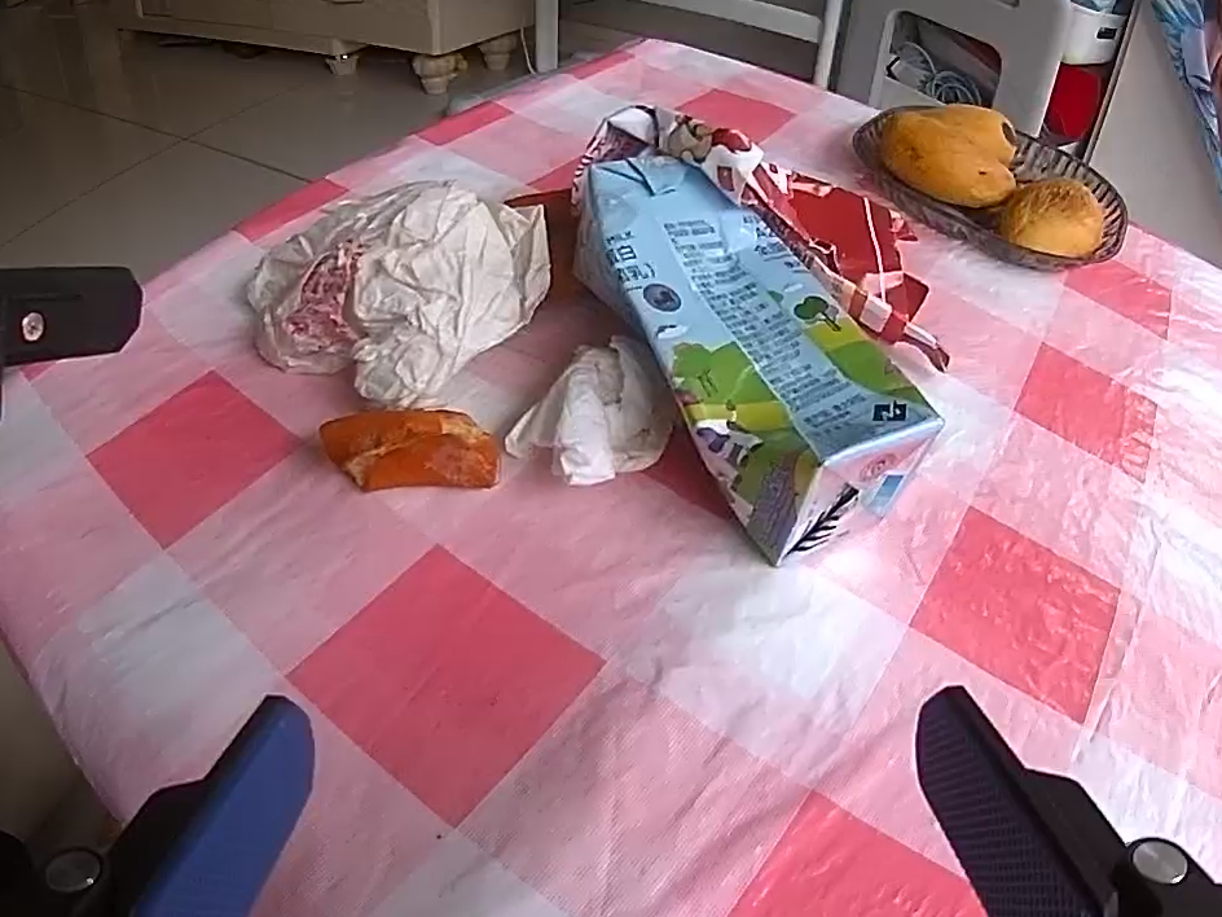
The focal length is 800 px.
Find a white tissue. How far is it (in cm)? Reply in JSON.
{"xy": [603, 421], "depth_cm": 21.8}
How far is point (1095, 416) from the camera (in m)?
0.26
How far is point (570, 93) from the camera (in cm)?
41.1
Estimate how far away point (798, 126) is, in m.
0.40
